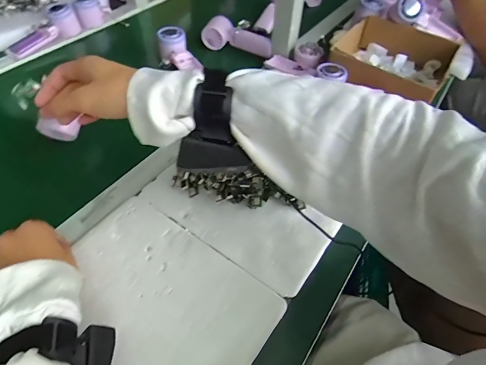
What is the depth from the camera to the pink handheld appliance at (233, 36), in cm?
72.4
